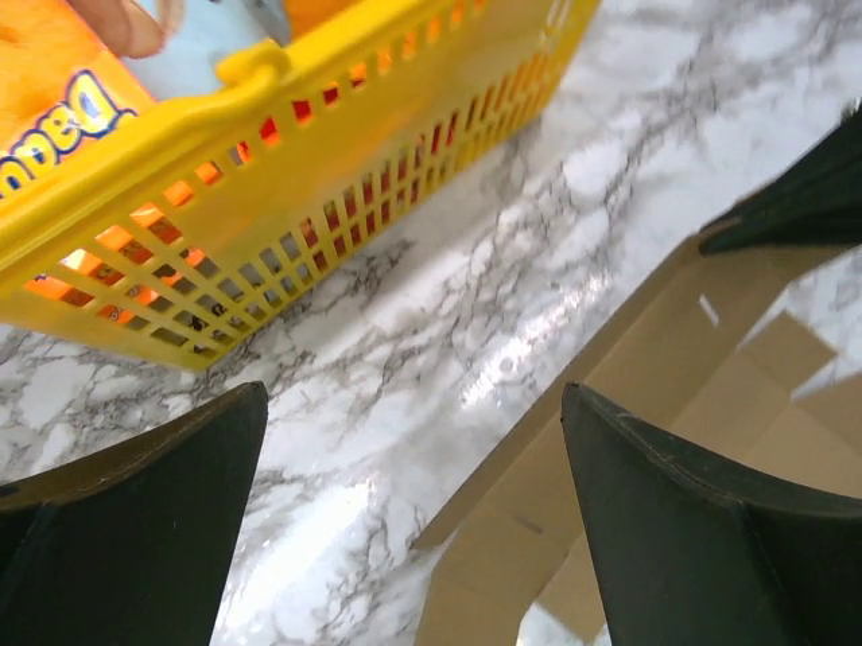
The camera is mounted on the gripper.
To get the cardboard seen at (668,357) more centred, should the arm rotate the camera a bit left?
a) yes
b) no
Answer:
b) no
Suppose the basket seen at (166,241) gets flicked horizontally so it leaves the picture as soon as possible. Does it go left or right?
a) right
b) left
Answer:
b) left
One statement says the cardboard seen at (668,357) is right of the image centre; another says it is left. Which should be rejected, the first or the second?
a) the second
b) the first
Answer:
a) the second
